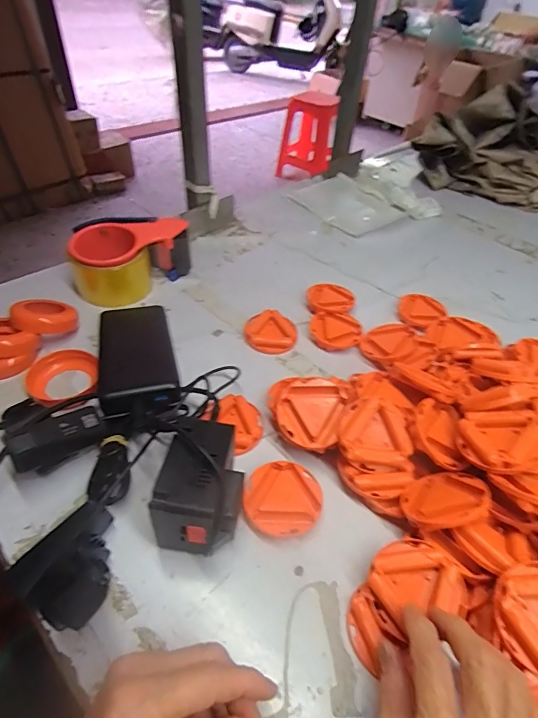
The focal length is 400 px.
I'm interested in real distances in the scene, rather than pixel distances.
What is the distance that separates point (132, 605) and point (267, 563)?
0.099 metres

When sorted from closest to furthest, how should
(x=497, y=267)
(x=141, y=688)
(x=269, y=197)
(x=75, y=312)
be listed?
(x=141, y=688)
(x=75, y=312)
(x=497, y=267)
(x=269, y=197)

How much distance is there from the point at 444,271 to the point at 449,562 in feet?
1.575

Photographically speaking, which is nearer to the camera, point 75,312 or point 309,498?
point 309,498

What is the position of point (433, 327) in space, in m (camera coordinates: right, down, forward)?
(0.208, -0.039, 0.499)

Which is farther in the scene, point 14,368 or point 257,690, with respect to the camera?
point 14,368

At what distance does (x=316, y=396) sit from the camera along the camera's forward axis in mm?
364

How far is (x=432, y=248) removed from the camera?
67.4 cm

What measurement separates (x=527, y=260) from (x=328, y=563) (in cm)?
63.7

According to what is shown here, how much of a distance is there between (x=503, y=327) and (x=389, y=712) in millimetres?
482

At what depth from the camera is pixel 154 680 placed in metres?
0.204

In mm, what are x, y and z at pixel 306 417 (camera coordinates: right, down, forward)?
(34, 52, 354)

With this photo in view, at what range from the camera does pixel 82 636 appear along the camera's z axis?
0.270 meters

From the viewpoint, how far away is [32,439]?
11.97 inches

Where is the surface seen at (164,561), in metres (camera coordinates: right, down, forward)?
(-0.078, 0.152, 0.302)

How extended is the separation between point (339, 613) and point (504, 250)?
0.661 m

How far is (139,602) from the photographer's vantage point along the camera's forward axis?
28.4 cm

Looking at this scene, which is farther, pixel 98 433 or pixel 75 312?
pixel 75 312

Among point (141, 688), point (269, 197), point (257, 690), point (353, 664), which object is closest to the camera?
point (141, 688)

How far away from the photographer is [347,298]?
528mm

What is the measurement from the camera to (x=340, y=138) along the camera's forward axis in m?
0.815

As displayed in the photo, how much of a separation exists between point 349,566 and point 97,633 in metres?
0.182

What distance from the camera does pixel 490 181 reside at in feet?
2.627
